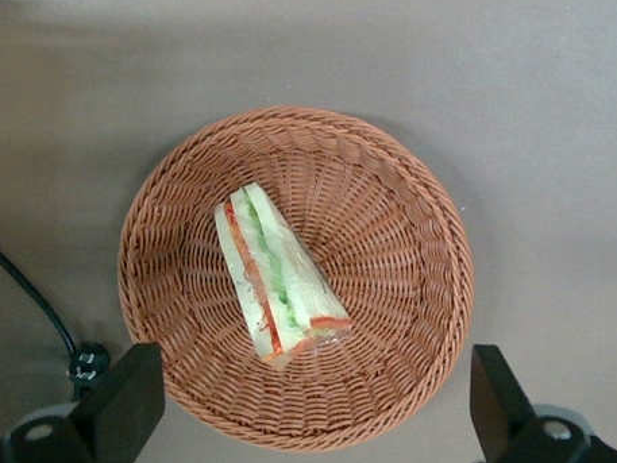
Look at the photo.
fingertip distance (the reddish-brown wicker basket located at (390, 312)) = 30.9cm
